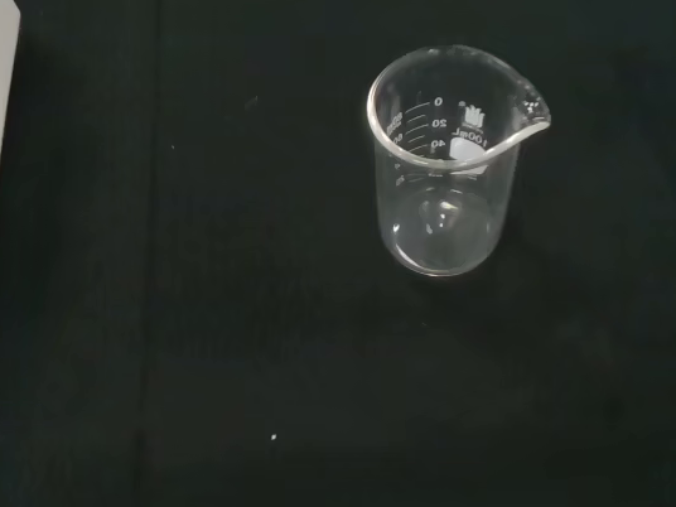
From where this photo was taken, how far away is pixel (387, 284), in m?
Roughly 0.304 metres from the viewpoint.
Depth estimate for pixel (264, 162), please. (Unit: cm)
It's 34.0 centimetres away.
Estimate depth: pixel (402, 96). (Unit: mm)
Around 275 millimetres.
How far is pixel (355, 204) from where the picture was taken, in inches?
It's 12.8 inches away.
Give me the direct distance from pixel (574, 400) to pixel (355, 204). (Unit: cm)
Around 11.7 centimetres, point to point.
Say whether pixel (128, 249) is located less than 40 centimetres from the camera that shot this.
yes
